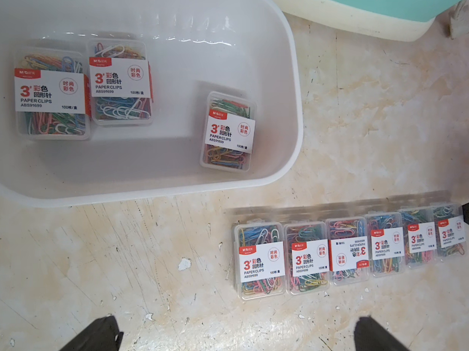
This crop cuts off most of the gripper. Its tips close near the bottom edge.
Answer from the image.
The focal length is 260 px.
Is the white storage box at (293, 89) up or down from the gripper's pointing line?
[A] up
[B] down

[A]

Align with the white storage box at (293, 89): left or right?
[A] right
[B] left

[A]

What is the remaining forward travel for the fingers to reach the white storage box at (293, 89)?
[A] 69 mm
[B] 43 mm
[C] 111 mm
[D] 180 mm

[D]

